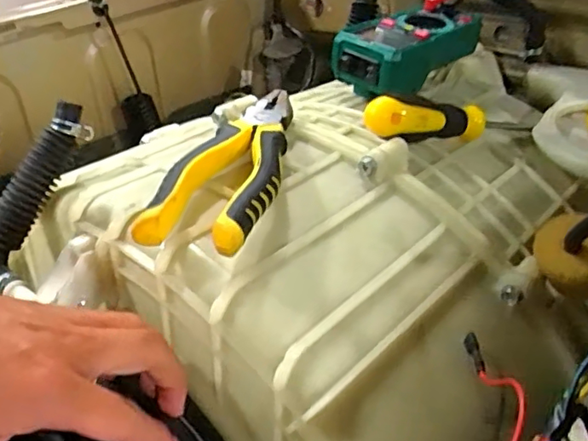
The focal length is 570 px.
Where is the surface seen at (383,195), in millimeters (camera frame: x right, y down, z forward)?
(55, -15, 353)

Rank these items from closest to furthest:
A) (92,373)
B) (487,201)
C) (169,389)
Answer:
(92,373) < (169,389) < (487,201)

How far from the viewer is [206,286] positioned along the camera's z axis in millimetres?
281

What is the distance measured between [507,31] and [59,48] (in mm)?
452

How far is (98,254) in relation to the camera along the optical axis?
319 millimetres

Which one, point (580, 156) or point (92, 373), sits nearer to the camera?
point (92, 373)

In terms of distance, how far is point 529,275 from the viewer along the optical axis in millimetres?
330

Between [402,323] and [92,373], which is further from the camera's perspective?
[402,323]

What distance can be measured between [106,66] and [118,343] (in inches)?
16.10

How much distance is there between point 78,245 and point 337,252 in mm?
144

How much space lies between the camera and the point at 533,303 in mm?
343

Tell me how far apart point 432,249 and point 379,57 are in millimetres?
177

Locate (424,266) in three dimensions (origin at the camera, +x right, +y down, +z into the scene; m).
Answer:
(0.074, 0.026, 0.324)

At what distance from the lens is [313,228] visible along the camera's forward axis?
0.316 m

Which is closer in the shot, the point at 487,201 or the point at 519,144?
the point at 487,201

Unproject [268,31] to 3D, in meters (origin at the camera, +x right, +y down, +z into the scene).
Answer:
(-0.033, -0.242, 0.734)

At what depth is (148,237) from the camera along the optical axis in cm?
27.2

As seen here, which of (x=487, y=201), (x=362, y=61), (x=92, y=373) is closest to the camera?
(x=92, y=373)

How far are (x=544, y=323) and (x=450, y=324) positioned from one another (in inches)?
3.10

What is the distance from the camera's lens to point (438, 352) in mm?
293

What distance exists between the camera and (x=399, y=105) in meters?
0.377

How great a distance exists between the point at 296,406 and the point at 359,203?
13.2 cm

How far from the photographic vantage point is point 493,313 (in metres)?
0.324
